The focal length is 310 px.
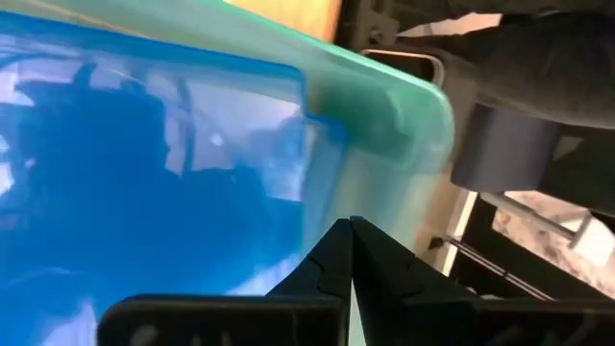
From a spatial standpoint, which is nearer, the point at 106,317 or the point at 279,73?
the point at 106,317

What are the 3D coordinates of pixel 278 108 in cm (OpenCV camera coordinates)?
(-1.3, -2.8, 12.8)

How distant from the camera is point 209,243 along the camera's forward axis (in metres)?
0.131

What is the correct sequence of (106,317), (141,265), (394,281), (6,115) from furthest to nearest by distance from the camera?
(141,265)
(6,115)
(394,281)
(106,317)

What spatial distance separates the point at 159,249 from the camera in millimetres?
122

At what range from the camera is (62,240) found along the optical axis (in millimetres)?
109

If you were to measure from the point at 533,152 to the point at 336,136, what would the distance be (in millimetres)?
959

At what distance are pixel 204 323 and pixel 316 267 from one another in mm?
36

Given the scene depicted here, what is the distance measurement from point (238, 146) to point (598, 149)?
1.070m

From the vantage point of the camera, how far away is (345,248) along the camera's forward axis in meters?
0.079

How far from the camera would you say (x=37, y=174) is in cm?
10.1

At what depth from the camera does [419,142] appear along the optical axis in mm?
122

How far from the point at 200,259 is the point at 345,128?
90 mm

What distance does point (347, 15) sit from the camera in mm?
150

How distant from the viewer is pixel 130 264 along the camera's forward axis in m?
0.120

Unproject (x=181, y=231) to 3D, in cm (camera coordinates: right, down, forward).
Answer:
(-5.2, 2.2, 12.5)

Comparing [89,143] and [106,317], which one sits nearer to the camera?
[106,317]

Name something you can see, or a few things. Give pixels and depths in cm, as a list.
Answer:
- blue cases [145,173]: 11.4 cm
